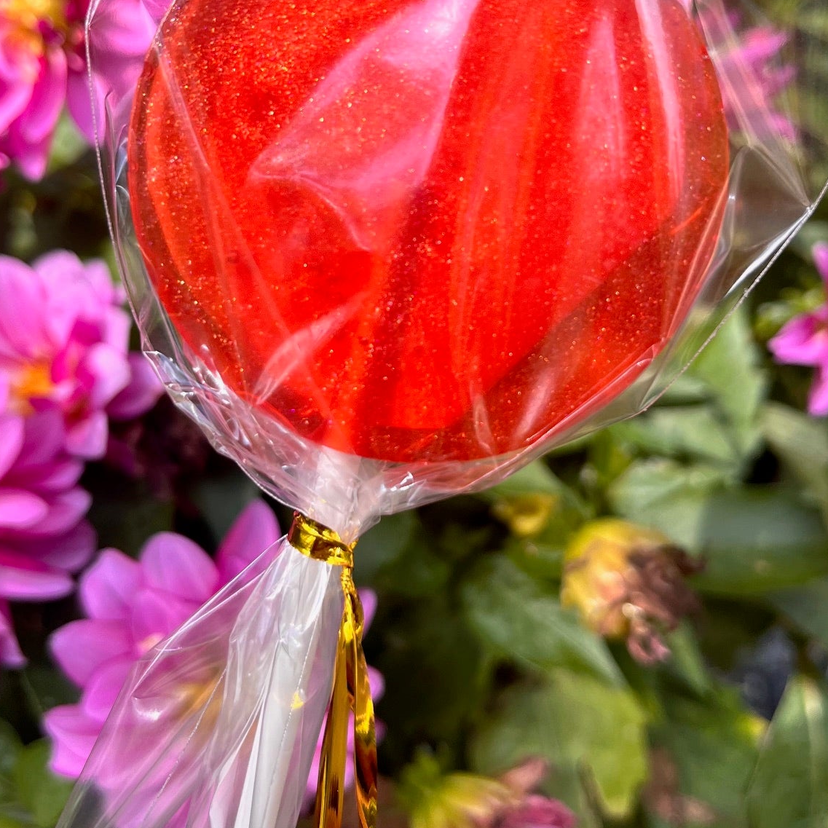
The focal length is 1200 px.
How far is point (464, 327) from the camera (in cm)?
13.9
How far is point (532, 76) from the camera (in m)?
0.141
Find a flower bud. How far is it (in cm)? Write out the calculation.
Pixel: (628, 584)
Opposite edges: (578, 531), (670, 630)
Size in pixels = √((670 − 578)² + (630 − 531)²) = 135 px
Real size ≈ 2.3 cm
Distance = focal length × real size ÷ size in pixels = 1200 × 2.3 ÷ 135 = 20.4 cm
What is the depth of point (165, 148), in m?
0.147
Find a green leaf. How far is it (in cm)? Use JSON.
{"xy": [746, 539], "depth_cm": 24.0}
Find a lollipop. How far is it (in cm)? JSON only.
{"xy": [428, 162], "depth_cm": 13.7}
